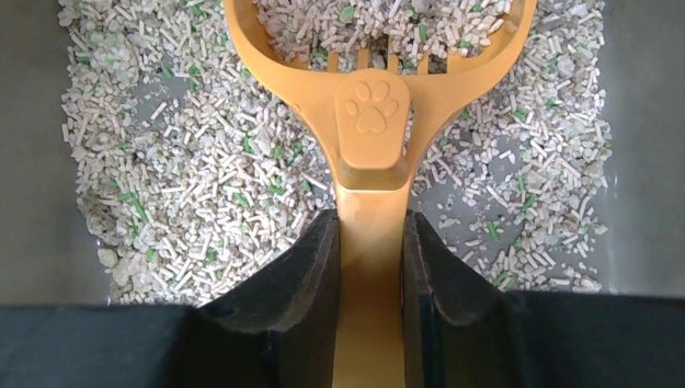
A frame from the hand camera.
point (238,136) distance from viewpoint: 19.8 centimetres
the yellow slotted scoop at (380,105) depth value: 11.9 centimetres
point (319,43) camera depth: 16.1 centimetres
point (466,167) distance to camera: 19.6 centimetres
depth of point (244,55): 14.3 centimetres
